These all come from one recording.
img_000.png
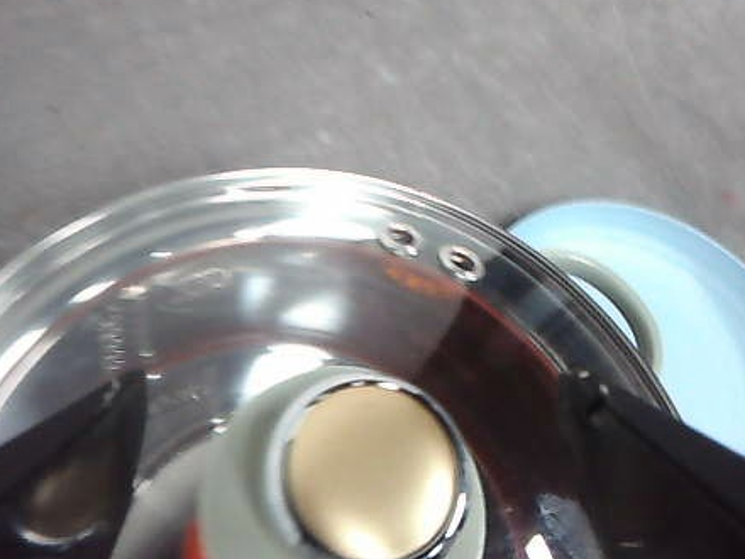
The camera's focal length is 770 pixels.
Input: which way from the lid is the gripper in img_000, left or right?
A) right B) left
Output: A
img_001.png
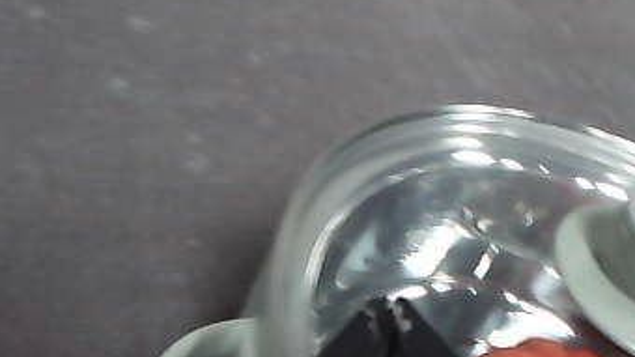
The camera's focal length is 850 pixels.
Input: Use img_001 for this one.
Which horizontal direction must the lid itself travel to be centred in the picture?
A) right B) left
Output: B
